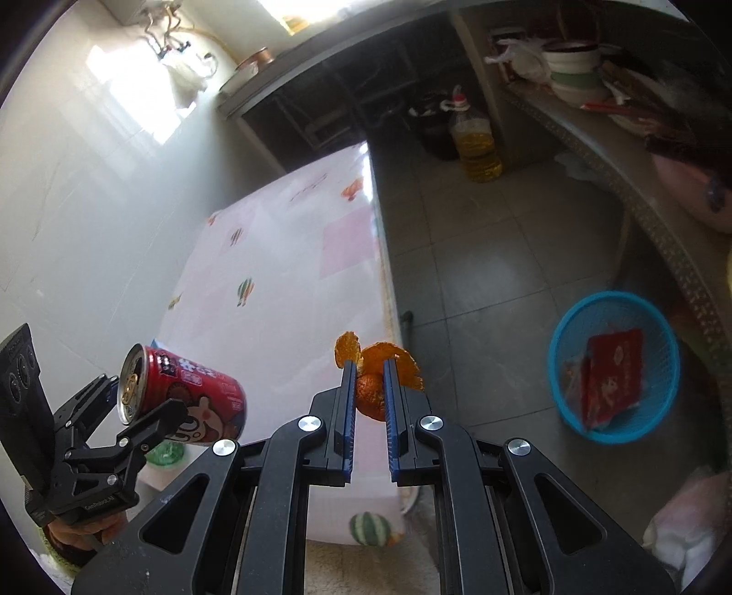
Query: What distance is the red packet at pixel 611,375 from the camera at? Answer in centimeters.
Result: It's roughly 31.8 centimeters from the lens.
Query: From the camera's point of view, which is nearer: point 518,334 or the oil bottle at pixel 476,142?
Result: Point 518,334.
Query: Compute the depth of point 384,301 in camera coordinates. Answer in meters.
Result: 0.249 meters, roughly.
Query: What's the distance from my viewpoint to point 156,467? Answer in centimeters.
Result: About 27.6 centimeters.
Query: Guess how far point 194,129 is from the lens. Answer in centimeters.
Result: Somewhere near 76.6 centimeters.
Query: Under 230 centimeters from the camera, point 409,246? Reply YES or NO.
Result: YES
